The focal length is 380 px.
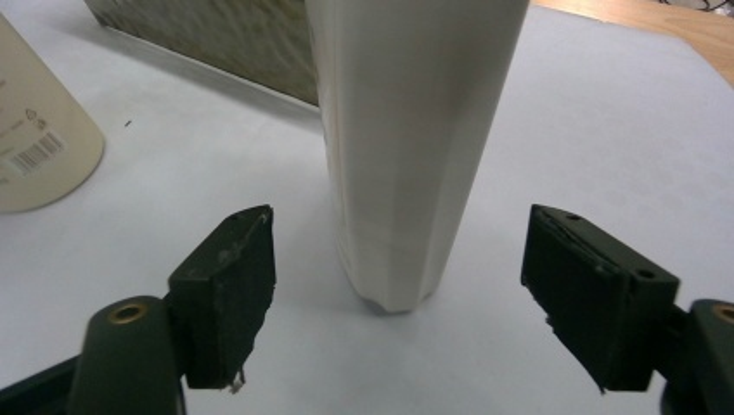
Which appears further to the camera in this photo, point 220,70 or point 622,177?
point 220,70

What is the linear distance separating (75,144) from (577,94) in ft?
1.075

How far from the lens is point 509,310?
0.183 metres

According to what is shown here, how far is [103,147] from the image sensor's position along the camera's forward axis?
0.793 ft

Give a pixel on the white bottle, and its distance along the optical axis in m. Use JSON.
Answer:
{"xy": [411, 146], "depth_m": 0.102}

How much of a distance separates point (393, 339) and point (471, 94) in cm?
12.4

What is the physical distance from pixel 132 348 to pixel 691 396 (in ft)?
0.293

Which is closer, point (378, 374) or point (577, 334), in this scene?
point (577, 334)

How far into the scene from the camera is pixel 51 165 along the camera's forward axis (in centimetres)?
20.8

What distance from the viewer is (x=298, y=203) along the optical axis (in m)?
0.219

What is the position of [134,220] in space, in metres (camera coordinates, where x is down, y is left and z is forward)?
(0.007, 0.133, 0.215)

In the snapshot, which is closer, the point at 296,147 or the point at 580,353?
the point at 580,353

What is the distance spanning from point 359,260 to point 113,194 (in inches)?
6.64

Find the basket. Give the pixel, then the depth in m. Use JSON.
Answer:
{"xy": [215, 38], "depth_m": 0.256}

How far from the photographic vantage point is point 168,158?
0.789ft

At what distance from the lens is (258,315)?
85mm

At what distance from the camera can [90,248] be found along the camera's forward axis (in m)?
0.206

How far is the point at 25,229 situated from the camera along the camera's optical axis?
214 mm

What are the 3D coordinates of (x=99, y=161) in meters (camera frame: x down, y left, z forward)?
(-0.030, 0.171, 0.240)
